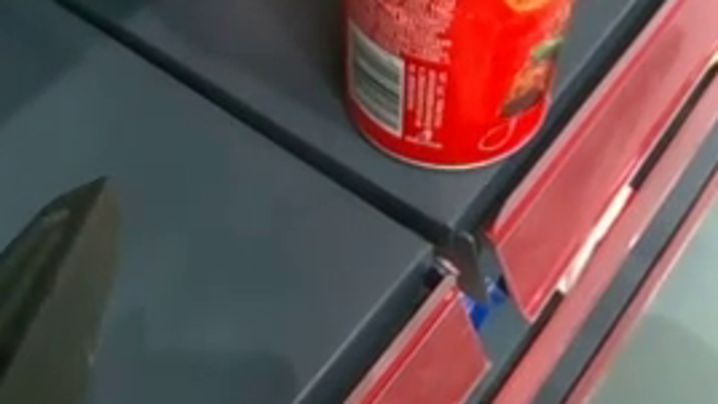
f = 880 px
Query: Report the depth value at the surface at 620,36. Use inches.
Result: 12.2 inches.
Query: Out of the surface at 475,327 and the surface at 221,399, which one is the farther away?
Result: The surface at 475,327.
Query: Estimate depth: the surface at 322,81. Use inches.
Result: 11.7 inches.
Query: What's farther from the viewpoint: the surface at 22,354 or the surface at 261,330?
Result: The surface at 261,330.
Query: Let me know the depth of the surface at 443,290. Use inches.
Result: 9.7 inches.
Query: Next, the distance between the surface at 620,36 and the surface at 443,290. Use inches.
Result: 5.0 inches.
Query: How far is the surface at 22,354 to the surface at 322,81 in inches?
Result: 8.3 inches.
